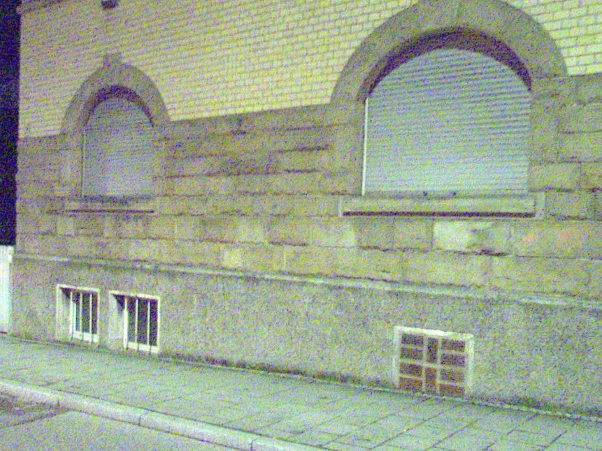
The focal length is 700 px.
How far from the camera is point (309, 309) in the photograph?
7324 mm

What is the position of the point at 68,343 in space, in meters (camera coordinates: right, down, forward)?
(-3.35, 1.65, 9.70)

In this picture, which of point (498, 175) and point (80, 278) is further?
point (80, 278)

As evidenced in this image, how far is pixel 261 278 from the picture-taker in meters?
7.68

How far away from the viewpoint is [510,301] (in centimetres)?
616

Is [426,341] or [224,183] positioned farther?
[224,183]

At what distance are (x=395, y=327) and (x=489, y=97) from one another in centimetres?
224

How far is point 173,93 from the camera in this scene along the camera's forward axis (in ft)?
28.3

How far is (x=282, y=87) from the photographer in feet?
25.1

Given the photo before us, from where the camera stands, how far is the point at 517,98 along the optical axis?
21.2ft

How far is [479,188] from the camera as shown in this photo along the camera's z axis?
6610 mm

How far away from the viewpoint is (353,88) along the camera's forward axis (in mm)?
7086

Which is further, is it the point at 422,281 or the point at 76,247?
the point at 76,247

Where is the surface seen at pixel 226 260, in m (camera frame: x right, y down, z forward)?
(-0.87, 0.39, 8.00)

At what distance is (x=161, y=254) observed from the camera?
868cm

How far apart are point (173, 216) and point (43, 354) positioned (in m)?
2.51

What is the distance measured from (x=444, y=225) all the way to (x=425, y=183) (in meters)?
0.54

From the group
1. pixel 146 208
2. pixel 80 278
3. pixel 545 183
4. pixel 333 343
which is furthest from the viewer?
pixel 80 278

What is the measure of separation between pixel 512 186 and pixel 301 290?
2299 mm

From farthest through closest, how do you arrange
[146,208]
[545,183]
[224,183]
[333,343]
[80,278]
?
[80,278]
[146,208]
[224,183]
[333,343]
[545,183]

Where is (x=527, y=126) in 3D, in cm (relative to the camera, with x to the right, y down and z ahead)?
(196, -84, 642)

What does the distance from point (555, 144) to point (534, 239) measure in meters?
0.78

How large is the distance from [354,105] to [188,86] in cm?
238
